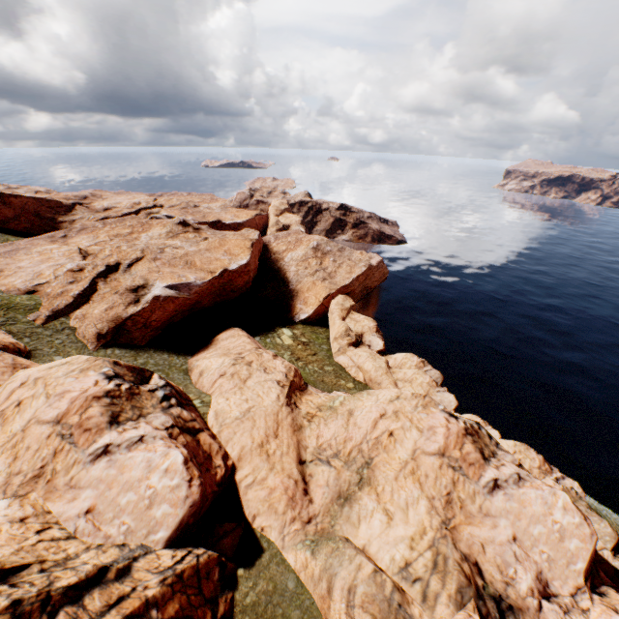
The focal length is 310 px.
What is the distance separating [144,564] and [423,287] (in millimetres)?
62874

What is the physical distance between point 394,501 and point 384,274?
4543 cm

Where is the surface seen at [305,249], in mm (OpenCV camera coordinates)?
(-911, -12646, 64750)

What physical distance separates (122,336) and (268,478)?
23.5 meters

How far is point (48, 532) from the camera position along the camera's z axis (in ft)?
49.4

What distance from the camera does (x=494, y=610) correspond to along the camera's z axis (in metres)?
16.8

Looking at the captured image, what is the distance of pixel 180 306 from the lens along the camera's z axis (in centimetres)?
3797

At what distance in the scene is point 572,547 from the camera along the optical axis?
19469 millimetres

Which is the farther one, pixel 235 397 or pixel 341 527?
pixel 235 397

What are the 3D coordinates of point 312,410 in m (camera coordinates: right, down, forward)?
(0.31, 9.13, 27.97)

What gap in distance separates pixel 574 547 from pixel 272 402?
2238 centimetres

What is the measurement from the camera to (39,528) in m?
15.2

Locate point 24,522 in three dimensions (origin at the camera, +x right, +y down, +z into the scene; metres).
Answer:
(-14.11, 10.56, 15.33)

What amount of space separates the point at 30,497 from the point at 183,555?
893 centimetres

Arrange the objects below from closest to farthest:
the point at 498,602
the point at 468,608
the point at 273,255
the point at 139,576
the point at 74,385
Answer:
the point at 139,576 → the point at 468,608 → the point at 498,602 → the point at 74,385 → the point at 273,255

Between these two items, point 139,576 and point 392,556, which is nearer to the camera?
point 139,576

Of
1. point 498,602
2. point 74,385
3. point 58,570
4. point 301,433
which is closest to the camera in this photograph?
point 58,570

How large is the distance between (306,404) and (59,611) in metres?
19.8

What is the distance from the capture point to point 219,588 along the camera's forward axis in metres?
15.6

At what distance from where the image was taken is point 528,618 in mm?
16891

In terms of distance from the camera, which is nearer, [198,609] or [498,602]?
[198,609]

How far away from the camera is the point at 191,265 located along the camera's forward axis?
46.0 m

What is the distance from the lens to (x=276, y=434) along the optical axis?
2447cm
